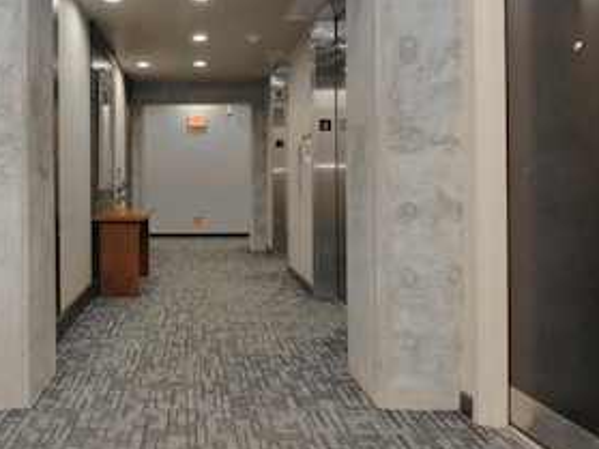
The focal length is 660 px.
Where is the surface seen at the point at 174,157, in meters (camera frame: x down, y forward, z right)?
(-1.34, 12.82, -2.53)

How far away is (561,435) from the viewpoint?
9.34ft

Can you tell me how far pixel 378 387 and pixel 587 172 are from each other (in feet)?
4.72

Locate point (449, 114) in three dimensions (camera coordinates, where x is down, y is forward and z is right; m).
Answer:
(-0.54, 3.30, 0.70)

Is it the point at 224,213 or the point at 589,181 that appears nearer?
the point at 589,181

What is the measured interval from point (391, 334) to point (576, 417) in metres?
0.87

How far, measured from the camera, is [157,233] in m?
12.8

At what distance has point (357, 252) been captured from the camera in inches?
146

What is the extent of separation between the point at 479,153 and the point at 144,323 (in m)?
3.09

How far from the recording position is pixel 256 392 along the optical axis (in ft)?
11.7

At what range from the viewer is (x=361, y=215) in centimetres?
363

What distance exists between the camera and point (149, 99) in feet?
35.4

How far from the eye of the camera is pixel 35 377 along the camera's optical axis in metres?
3.24

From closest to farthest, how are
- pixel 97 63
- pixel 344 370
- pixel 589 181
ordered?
pixel 589 181
pixel 344 370
pixel 97 63

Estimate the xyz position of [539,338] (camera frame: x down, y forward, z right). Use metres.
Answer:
(0.46, 2.97, 0.97)

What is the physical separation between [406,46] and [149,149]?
10.1 metres

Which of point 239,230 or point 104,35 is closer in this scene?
point 104,35

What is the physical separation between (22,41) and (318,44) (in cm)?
403

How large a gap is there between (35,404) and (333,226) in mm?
3720

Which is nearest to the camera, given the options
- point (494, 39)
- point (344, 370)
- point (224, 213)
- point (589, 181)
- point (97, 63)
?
point (589, 181)

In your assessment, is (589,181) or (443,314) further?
(443,314)

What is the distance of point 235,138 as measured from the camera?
42.7 ft

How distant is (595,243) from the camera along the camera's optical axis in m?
2.58
